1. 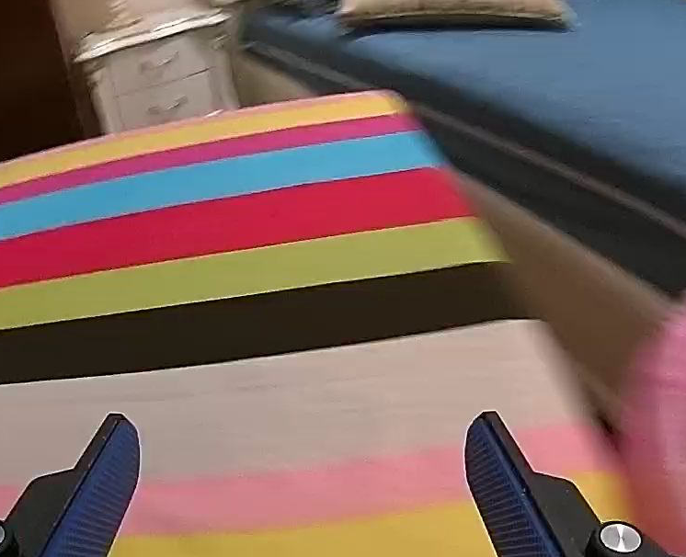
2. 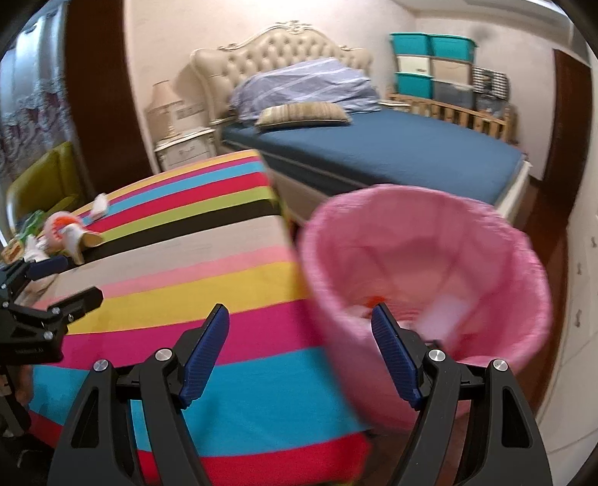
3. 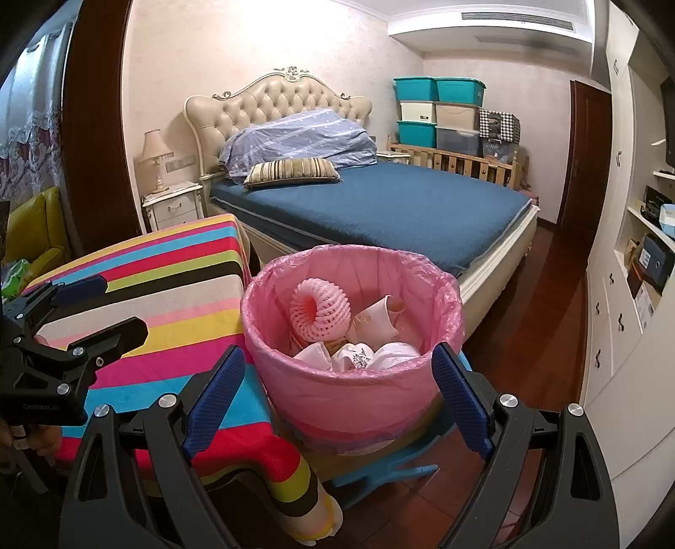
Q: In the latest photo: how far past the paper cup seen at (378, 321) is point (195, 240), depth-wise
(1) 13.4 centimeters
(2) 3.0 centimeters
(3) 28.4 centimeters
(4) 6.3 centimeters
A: (1)
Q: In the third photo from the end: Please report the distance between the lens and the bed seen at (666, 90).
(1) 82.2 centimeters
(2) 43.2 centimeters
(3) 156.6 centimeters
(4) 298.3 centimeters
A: (1)
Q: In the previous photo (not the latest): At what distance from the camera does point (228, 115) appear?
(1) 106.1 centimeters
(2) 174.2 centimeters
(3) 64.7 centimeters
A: (2)
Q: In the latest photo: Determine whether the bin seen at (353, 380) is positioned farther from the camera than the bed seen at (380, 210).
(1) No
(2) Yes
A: (1)
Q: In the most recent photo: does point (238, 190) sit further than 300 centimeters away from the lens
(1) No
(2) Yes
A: (1)
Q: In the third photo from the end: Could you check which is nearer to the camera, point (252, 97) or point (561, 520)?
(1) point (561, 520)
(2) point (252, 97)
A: (1)
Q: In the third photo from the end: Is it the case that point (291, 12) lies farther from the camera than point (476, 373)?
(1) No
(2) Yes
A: (2)
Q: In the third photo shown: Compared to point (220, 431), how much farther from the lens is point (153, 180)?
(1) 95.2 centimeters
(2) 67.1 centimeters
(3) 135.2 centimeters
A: (3)
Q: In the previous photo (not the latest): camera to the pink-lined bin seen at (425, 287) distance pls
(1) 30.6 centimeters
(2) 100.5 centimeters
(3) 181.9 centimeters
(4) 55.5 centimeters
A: (1)
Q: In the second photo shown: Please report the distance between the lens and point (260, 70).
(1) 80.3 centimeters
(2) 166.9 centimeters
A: (2)
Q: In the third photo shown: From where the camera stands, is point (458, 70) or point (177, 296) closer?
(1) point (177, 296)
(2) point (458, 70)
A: (1)
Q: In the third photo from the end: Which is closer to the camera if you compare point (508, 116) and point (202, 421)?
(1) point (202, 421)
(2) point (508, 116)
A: (1)
